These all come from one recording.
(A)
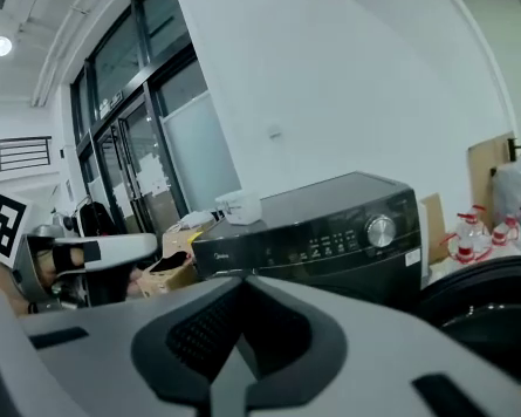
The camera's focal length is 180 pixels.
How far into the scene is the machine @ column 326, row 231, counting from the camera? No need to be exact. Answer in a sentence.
From the viewpoint of this photo, the machine @ column 326, row 231 is 0.4 m away.
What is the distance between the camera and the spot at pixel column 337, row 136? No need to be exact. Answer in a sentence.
The spot at pixel column 337, row 136 lies at roughly 1.1 m from the camera.
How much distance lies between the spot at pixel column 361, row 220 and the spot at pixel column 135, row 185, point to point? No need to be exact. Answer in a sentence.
In the real scene, the spot at pixel column 361, row 220 and the spot at pixel column 135, row 185 are separated by 2.7 m, point to point.
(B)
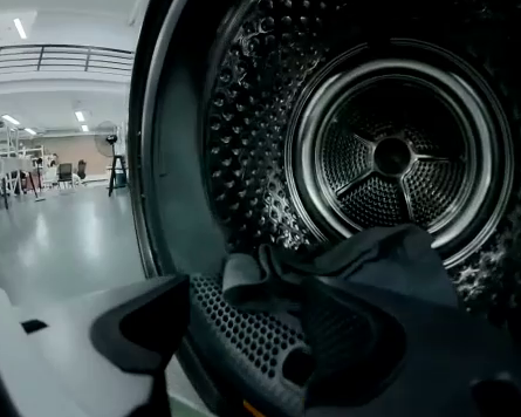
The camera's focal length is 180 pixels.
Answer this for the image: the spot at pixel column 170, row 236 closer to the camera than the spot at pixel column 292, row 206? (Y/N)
Y
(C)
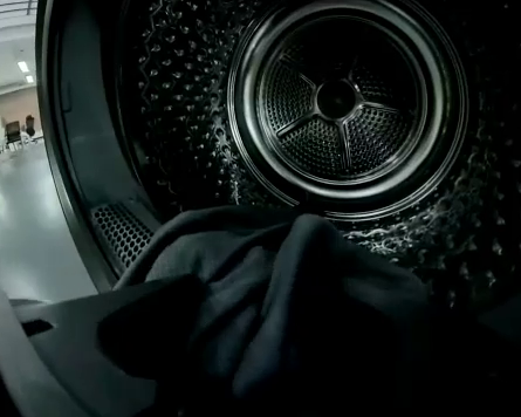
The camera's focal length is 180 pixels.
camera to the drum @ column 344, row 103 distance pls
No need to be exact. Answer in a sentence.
In camera coordinates, the drum @ column 344, row 103 has a depth of 0.4 m.
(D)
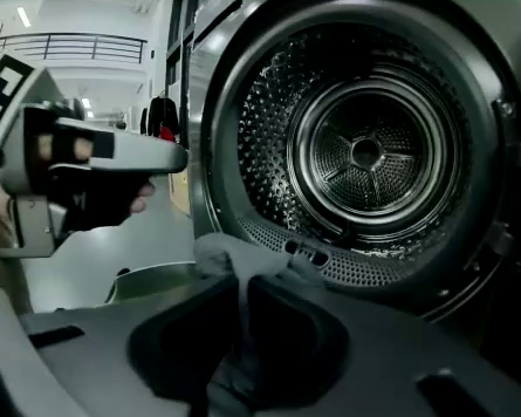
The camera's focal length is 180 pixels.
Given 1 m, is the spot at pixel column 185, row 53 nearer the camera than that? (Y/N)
N
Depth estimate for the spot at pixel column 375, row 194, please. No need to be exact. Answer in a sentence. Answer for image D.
The spot at pixel column 375, row 194 lies at roughly 0.6 m from the camera.
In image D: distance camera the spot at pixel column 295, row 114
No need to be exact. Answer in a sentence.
From the lens, the spot at pixel column 295, row 114 is about 0.6 m away.
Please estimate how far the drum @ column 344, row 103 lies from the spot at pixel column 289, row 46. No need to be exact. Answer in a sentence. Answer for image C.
The drum @ column 344, row 103 and the spot at pixel column 289, row 46 sit about 0.2 m from each other.
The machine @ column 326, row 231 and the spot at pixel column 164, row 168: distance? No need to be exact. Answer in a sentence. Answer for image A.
The actual distance between the machine @ column 326, row 231 and the spot at pixel column 164, row 168 is close to 2.0 m.
